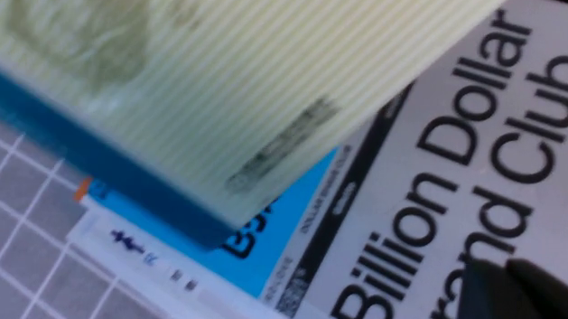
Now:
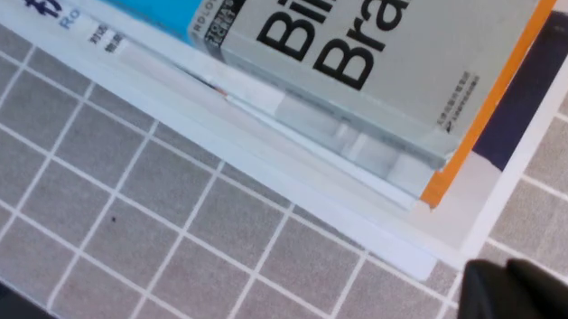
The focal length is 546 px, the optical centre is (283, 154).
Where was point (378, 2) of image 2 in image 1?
[463, 281]
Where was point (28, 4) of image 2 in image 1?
[117, 239]
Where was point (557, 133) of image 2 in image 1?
out of view
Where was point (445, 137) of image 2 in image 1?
out of view
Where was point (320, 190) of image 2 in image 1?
out of view
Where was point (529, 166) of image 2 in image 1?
out of view
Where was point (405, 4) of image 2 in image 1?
hidden
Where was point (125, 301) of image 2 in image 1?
out of view
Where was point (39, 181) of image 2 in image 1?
out of view
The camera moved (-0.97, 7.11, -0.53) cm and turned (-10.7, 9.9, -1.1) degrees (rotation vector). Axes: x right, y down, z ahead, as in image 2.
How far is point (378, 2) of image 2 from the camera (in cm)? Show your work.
Match in image 1: (463, 281)
Lens distortion: small
With the camera's turn undone = (463, 281) rotated by (10.7, -9.9, 1.1) degrees = (358, 176)
Disparity in y = 176 - 2 = 174 px
Pixels from centre = 176 - 154 = 22 px
Depth = (focal length · move down - pixels from centre · move ahead) / disparity = (546 · 7.11 - 22 · (-0.53)) / 174 = (3882.06 - (-11.66)) / 174 = 3893.72 / 174 = 22.4 cm
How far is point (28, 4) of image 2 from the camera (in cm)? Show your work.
Match in image 1: (117, 239)
Lens distortion: small
With the camera's turn undone = (117, 239) rotated by (10.7, -9.9, 1.1) degrees = (9, 134)
Disparity in y = 134 - 4 = 130 px
Pixels from centre = 134 - 154 = -20 px
Depth = (focal length · move down - pixels from centre · move ahead) / disparity = (546 · 7.11 - (-20) · (-0.53)) / 130 = (3882.06 - 10.6) / 130 = 3871.46 / 130 = 29.8 cm
